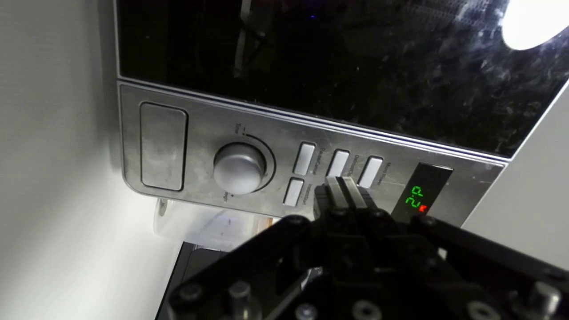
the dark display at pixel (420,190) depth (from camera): 0.217 m.
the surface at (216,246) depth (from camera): 0.431 m.
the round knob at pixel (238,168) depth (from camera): 0.195 m.
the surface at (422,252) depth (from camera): 0.097 m.
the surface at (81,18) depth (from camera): 0.163 m.
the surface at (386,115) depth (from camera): 0.188 m.
